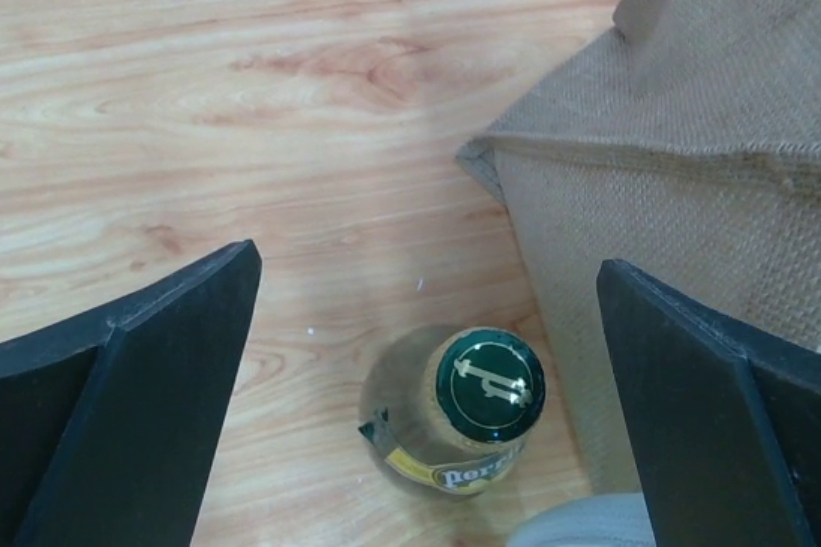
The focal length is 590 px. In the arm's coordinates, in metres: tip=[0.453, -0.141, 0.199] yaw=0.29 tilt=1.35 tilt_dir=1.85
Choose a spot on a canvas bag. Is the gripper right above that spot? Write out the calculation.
Canvas bag: pixel (622, 161)
Going straight down, the gripper lands at: (409, 380)
Offset right in the image ≈ 0.076 m
Offset up in the image ≈ 0.064 m
Image right, in the arm's axes = (cos(yaw), sin(yaw)) = (cos(0.29), sin(0.29)) = (0.958, 0.286)
Image up, in the arm's axes = (-sin(yaw), cos(yaw)) = (-0.286, 0.958)
Move = offset right * image right + offset up * image up = 0.076 * (0.958, 0.286) + 0.064 * (-0.286, 0.958) = (0.055, 0.083) m
New position = tip + move = (0.453, -0.141) + (0.055, 0.083) = (0.508, -0.058) m
Distance to move = sqrt(0.055^2 + 0.083^2) = 0.100 m
Lined up (within 0.02 m)? 0.100 >= 0.02, so no
